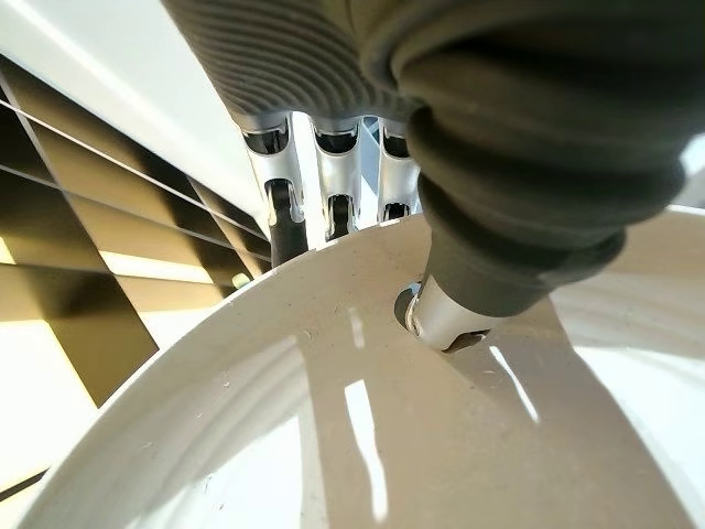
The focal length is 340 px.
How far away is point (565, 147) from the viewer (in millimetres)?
50

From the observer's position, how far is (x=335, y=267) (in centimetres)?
12.2

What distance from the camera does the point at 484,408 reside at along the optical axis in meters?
0.11

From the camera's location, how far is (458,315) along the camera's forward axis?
0.308 ft

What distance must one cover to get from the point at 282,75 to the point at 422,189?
1.80 inches

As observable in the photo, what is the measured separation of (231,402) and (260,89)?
9.5 centimetres

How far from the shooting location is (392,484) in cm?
10.3

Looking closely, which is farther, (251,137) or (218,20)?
(251,137)

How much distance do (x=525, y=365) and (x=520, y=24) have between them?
10.0cm

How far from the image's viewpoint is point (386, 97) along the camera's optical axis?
0.09m

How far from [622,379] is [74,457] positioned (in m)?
0.16

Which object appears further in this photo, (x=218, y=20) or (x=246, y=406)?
(x=246, y=406)

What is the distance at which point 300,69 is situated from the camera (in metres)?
0.08

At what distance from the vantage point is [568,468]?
3.87 inches

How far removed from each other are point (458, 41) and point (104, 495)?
13.1 centimetres

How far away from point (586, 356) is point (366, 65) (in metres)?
0.11

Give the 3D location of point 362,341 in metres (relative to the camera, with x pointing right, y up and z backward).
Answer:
(0.001, -0.021, -0.126)

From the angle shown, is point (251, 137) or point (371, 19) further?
point (251, 137)

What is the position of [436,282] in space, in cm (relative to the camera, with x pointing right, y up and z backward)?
(2.0, 0.0, -9.0)

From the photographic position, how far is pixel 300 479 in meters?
0.11

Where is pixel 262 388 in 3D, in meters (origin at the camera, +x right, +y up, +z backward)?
(-0.033, -0.036, -0.118)
